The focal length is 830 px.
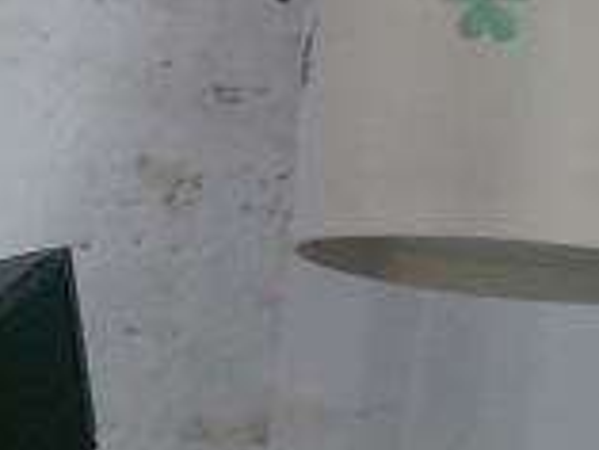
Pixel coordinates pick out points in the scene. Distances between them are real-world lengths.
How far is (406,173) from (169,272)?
16.3 centimetres

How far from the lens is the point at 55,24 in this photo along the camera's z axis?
260mm

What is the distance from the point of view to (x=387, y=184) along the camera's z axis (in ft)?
0.262

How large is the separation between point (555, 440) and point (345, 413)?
0.185 ft

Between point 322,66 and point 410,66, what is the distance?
14 mm

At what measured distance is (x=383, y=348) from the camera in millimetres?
222

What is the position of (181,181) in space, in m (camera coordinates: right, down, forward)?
(-0.032, -0.012, 0.242)

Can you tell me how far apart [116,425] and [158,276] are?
41 mm

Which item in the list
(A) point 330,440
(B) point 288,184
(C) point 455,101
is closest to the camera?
(C) point 455,101

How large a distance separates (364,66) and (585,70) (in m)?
0.022

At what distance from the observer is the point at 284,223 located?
236 mm

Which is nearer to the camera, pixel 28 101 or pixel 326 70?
pixel 326 70

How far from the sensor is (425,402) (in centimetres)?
21.7

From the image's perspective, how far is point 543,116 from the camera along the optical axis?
0.239 feet

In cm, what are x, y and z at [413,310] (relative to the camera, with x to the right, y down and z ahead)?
(3.2, 2.4, 22.5)

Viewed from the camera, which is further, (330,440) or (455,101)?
(330,440)

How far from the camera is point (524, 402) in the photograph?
21.5cm

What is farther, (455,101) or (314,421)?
(314,421)

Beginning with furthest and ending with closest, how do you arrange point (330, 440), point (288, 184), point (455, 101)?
point (288, 184) > point (330, 440) > point (455, 101)

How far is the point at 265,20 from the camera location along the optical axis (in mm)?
255

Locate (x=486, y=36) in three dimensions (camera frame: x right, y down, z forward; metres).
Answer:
(0.017, -0.017, 0.076)

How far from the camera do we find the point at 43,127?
25.1 centimetres

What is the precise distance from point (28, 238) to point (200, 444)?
0.076 meters
